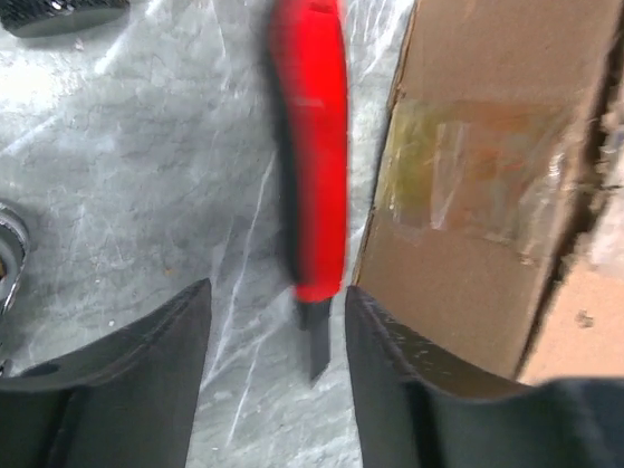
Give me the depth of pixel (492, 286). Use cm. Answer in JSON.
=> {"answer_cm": 15.6}
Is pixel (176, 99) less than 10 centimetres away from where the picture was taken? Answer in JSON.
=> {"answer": false}
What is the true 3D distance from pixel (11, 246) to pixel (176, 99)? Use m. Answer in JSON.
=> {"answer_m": 0.085}
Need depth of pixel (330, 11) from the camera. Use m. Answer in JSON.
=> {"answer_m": 0.176}
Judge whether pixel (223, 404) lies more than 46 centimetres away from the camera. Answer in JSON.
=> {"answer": false}
